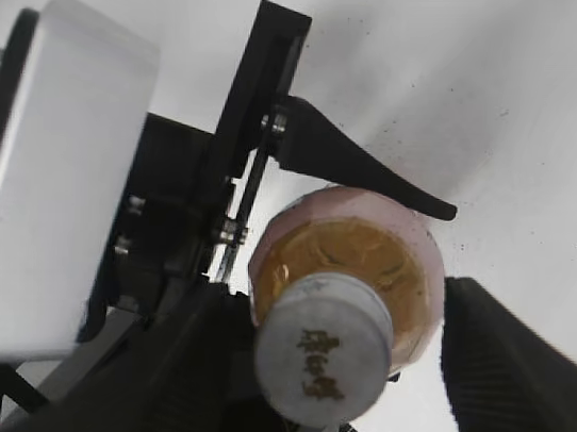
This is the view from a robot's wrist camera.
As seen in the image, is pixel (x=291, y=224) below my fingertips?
No.
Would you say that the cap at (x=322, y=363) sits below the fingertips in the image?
Yes.
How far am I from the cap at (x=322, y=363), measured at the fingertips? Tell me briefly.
The Euclidean distance from the gripper fingertips to the cap at (x=322, y=363) is 1.2 cm.
